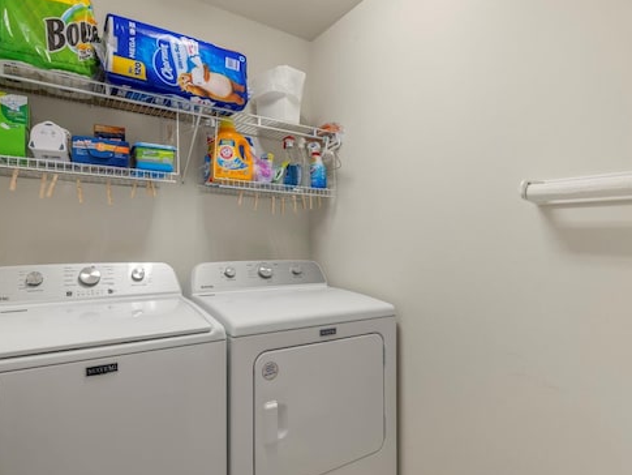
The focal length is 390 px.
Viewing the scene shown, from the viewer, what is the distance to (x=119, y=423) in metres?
1.13

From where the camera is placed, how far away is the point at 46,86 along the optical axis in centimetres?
149

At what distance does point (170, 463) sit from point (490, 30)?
5.96 feet

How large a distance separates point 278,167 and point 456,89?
955 millimetres

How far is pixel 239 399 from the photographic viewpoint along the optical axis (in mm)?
1316

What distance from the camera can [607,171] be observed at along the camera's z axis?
3.55 ft

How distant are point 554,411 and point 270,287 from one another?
130 cm

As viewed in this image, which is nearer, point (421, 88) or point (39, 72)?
point (39, 72)

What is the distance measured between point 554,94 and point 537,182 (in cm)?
28

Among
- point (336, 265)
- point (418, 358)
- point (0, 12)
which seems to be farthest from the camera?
point (336, 265)

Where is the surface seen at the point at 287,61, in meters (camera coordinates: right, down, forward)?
(-0.17, -1.05, 2.36)

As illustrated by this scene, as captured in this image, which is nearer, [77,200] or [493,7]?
[493,7]

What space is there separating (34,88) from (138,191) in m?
0.55

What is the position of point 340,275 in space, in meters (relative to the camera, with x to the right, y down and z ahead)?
(0.14, 0.21, 2.13)

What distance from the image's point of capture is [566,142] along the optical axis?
118cm

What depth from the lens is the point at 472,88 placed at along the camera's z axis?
4.80 ft

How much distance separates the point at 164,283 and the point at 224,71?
0.95 m

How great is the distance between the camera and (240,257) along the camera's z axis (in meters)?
2.17

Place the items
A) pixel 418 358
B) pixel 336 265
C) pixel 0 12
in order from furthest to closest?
1. pixel 336 265
2. pixel 418 358
3. pixel 0 12

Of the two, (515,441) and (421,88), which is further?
(421,88)

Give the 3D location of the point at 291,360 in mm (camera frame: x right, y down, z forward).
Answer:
(-88, 451, 1412)

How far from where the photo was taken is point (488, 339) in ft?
4.58

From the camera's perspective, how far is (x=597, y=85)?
1.11 m
